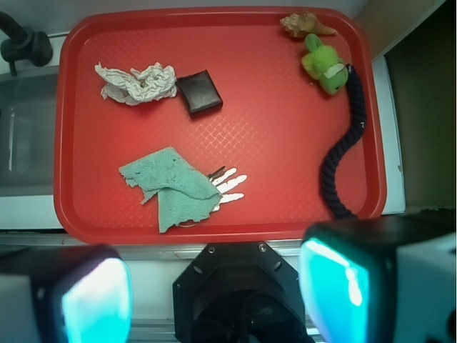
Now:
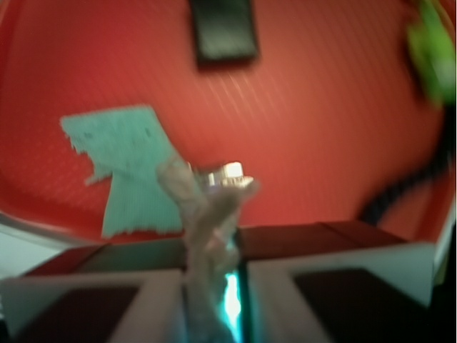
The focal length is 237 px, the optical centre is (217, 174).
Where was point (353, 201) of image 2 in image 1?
[311, 167]
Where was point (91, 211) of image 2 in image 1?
[147, 224]
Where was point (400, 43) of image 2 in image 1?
[301, 70]
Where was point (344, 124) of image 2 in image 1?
[286, 124]
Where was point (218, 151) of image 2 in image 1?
[217, 161]
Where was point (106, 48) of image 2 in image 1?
[136, 122]
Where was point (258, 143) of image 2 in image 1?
[239, 150]
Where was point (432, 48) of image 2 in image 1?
[319, 65]
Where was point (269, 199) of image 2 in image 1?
[258, 182]
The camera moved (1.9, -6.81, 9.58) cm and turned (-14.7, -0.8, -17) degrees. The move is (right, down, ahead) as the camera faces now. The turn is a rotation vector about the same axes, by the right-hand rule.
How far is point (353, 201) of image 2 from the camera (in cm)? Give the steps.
In image 1: (311, 167)
Lens distortion: small
Without the rotation = (311, 167) rotated by (14.7, 0.8, 17) degrees = (324, 135)
Shift in y = 135 - 201 = -66 px
Pixels from centre = 135 - 174 = -39 px
Depth = (focal length * move down - pixels from centre * move ahead) / shift = (237 * (-6.81) - (-39) * 9.58) / (-66) = (-1613.97 - (-373.62)) / (-66) = -1240.35 / (-66) = 18.8 cm
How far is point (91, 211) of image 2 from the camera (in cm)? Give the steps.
In image 1: (147, 224)
Lens distortion: small
Without the rotation = (147, 224) rotated by (14.7, 0.8, 17) degrees = (149, 142)
Shift in y = 142 - 211 = -69 px
Pixels from centre = 142 - 174 = -32 px
Depth = (focal length * move down - pixels from centre * move ahead) / shift = (237 * (-6.81) - (-32) * 9.58) / (-69) = (-1613.97 - (-306.56)) / (-69) = -1307.41 / (-69) = 18.9 cm
